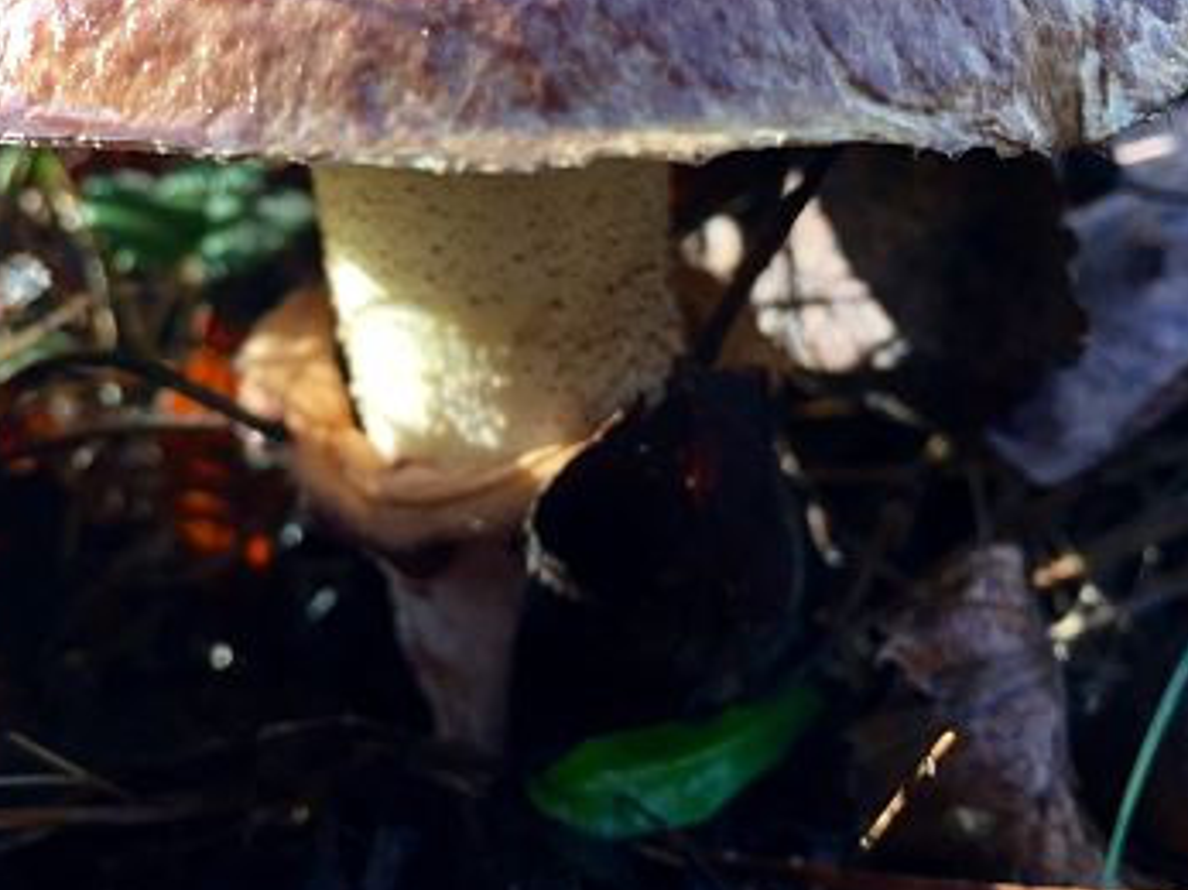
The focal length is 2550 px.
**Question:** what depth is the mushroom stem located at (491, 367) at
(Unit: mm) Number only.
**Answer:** 168

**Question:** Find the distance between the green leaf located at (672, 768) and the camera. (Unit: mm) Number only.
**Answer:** 168

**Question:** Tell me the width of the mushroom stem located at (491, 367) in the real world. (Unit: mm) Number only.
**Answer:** 21

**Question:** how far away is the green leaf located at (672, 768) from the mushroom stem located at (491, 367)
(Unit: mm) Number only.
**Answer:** 29

